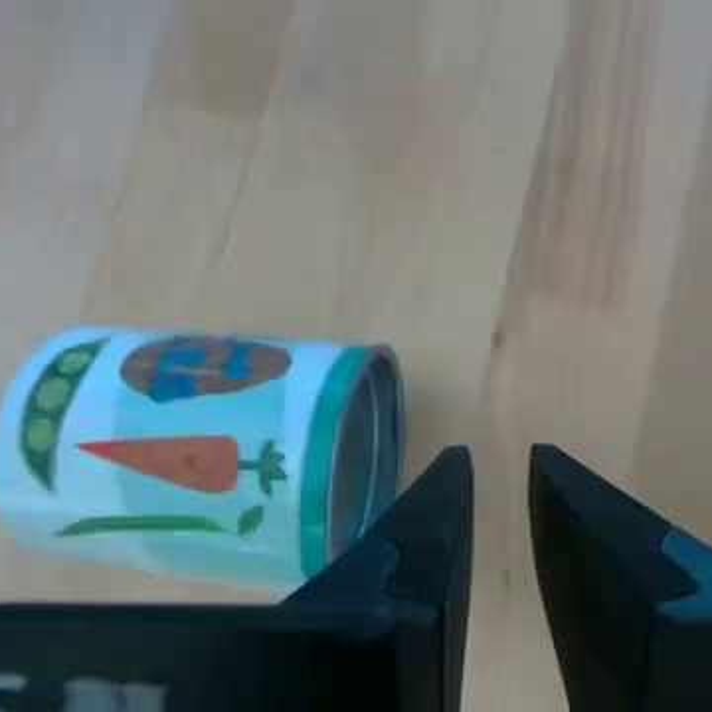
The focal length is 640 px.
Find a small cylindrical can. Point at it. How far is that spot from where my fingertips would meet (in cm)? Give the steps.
Where the fingertips would meet: pixel (492, 475), depth ≈ 11.0 cm
Small cylindrical can: pixel (200, 451), depth ≈ 13.8 cm
Ahead = object depth - fingertip depth = 13.8 - 11.0 = 2.8 cm
Right of the fingertips ≈ -6.0 cm
Down from the fingertips ≈ 0.0 cm
Distance = √(ahead² + right² + down²) = √(2.8² + (-6.0)² + 0.0²) = 6.6 cm
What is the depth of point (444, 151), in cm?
20.3
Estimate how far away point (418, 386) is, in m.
0.194
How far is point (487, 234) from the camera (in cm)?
19.7
